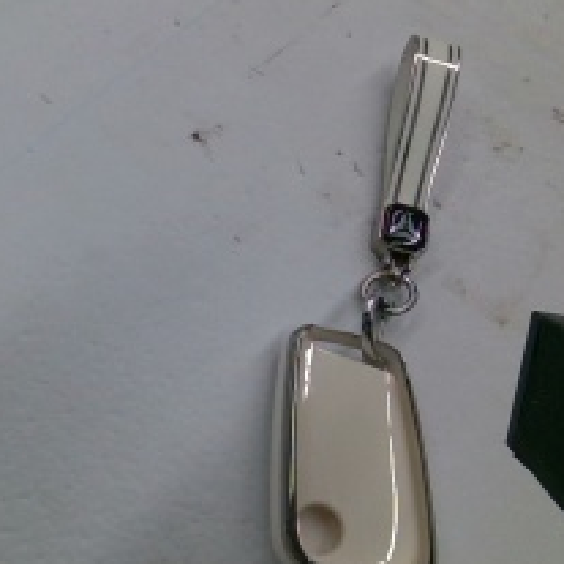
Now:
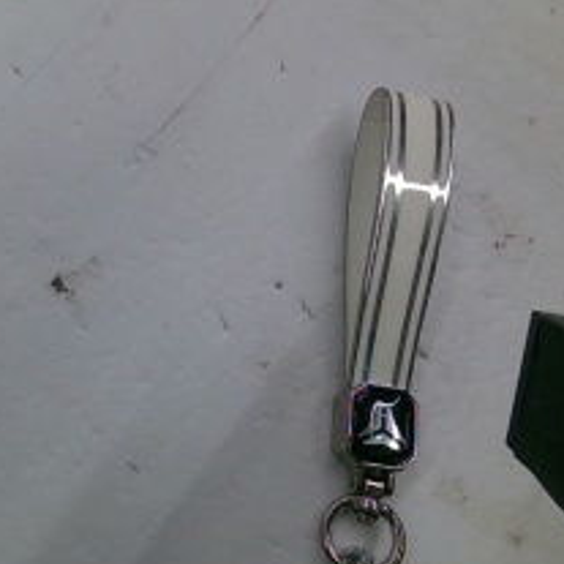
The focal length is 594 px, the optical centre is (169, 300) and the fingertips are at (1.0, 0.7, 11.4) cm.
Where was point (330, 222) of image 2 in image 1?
[376, 124]
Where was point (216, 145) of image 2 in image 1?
[302, 73]
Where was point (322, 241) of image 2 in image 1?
[370, 133]
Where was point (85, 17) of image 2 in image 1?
out of view
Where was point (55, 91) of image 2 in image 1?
[201, 35]
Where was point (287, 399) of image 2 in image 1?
[341, 217]
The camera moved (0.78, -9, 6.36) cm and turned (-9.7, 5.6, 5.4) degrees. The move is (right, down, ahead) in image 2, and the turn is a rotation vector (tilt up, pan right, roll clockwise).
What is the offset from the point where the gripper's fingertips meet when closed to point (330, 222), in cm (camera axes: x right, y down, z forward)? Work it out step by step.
Same point in image 1: (376, 124)
Lens distortion: small
Without the rotation = (376, 124) rotated by (9.7, -5.6, -5.4) degrees = (302, -3)
Disparity in y = -3 - 222 = -225 px
Pixels from centre = -3 - 300 = -303 px
Depth = (focal length * move down - pixels from centre * move ahead) / disparity = (594 * (-9) - (-303) * 6.36) / (-225) = (-5346 - (-1927.08)) / (-225) = -3418.92 / (-225) = 15.2 cm
Right of the camera = (x - centre x) * depth / focal length = (330 - 169) * 15.2 / 594 = 4.1 cm
Down from the camera = (y - centre y) * depth / focal length = (222 - 300) * 15.2 / 594 = -2.0 cm
From the fingertips = (right, down, depth) - fingertips = (4.1, -2.0, 15.2) - (1.0, 0.7, 11.4) = (3.1, -2.7, 3.8) cm
Is that point where the fingertips would close? no
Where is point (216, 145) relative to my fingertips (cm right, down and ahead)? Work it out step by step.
Same point in image 1: (302, 73)
Lens distortion: small
Without the rotation = (302, 73) rotated by (9.7, -5.6, -5.4) degrees = (223, -57)
Disparity in y = -57 - 145 = -202 px
Pixels from centre = -57 - 300 = -357 px
Depth = (focal length * move down - pixels from centre * move ahead) / disparity = (594 * (-9) - (-357) * 6.36) / (-202) = (-5346 - (-2270.52)) / (-202) = -3075.48 / (-202) = 15.2 cm
Right of the camera = (x - centre x) * depth / focal length = (216 - 169) * 15.2 / 594 = 1.2 cm
Down from the camera = (y - centre y) * depth / focal length = (145 - 300) * 15.2 / 594 = -4.0 cm
From the fingertips = (right, down, depth) - fingertips = (1.2, -4.0, 15.2) - (1.0, 0.7, 11.4) = (0.2, -4.7, 3.8) cm
Is that point where the fingertips would close? no
